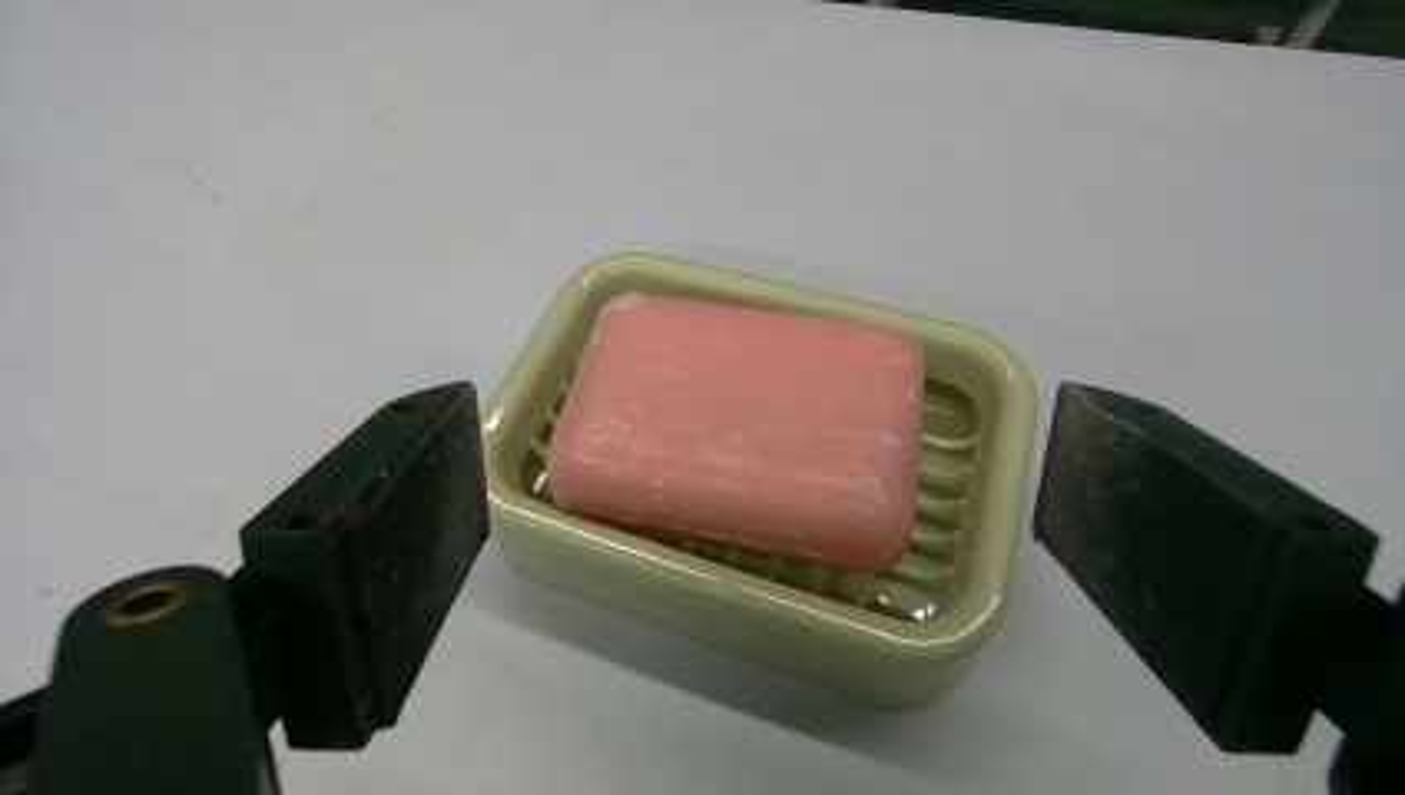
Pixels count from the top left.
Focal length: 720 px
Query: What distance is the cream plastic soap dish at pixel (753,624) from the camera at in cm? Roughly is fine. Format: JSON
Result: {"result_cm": 15}
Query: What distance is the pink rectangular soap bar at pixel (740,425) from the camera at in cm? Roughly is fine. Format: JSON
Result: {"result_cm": 15}
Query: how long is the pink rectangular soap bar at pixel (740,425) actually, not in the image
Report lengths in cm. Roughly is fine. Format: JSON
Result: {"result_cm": 7}
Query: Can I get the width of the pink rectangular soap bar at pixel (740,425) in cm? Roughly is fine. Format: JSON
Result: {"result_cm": 5}
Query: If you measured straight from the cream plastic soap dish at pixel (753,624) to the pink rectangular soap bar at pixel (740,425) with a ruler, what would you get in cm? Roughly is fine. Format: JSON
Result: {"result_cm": 4}
